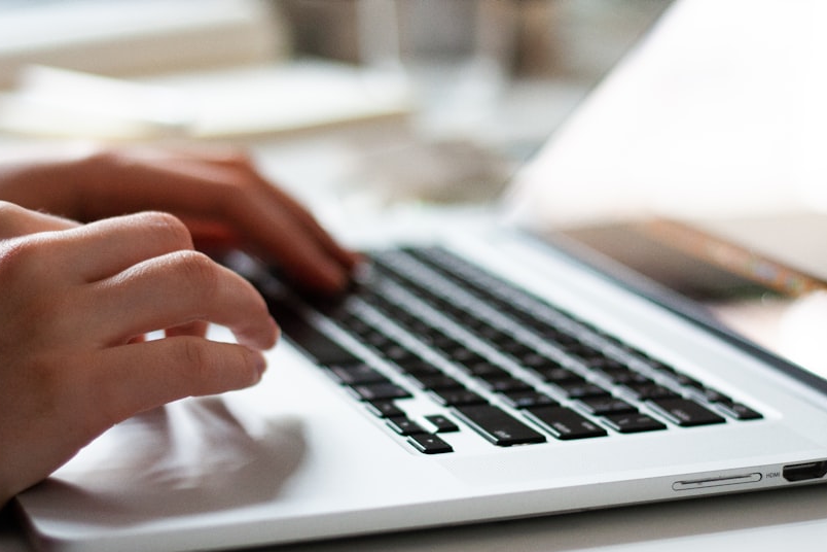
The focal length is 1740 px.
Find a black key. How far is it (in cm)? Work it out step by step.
Pixel: (499, 425)
Endpoints: (457, 409), (542, 442)
Apparent span = √((542 - 457)² + (442 - 409)²) = 91 px
Real span ≈ 2.7 cm
Distance from the camera = focal length × real span / apparent span = 1740 × 2.7 / 91 = 51.6 cm
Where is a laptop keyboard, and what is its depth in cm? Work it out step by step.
Pixel: (489, 358)
Endpoints: (271, 305), (760, 416)
Apparent span = √((760 - 271)² + (416 - 305)²) = 501 px
Real span ≈ 16.8 cm
Distance from the camera = focal length × real span / apparent span = 1740 × 16.8 / 501 = 58.3 cm
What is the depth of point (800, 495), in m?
0.503
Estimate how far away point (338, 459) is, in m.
0.498
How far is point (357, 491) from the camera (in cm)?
47.7
